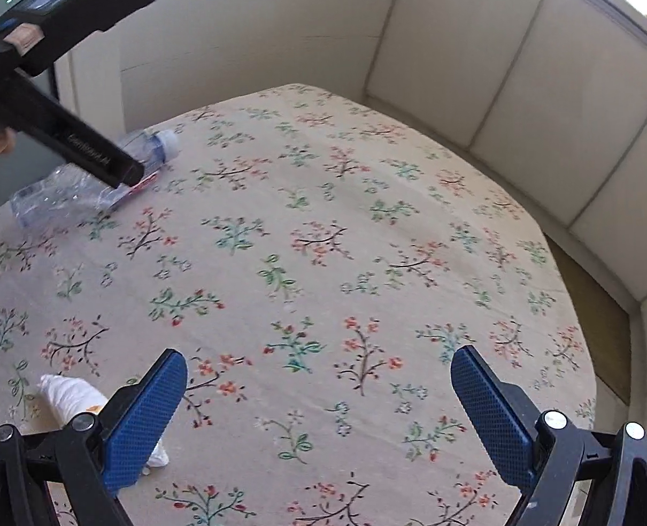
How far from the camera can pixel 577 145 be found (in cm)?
66.3

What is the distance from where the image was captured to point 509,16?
22.90 inches

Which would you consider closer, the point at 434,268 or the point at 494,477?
the point at 494,477

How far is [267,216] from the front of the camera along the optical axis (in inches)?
11.58

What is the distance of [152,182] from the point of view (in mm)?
286

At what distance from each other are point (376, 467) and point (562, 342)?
25.6cm

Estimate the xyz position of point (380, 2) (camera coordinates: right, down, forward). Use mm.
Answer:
(168, -748, 721)

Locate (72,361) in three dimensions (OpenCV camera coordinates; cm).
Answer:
(-17.1, 6.8, 17.0)

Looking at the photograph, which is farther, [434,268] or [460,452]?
[434,268]

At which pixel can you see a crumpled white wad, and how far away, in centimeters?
[72, 402], 13.4 centimeters

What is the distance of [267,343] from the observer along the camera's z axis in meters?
0.220

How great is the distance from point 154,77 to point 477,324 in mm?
565

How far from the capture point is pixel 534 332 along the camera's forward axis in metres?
0.285

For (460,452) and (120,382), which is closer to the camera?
(120,382)

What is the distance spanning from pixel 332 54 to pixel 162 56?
0.493 metres

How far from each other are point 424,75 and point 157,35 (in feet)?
2.503

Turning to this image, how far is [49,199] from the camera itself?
20.9cm

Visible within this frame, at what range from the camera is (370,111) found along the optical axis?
1.522ft
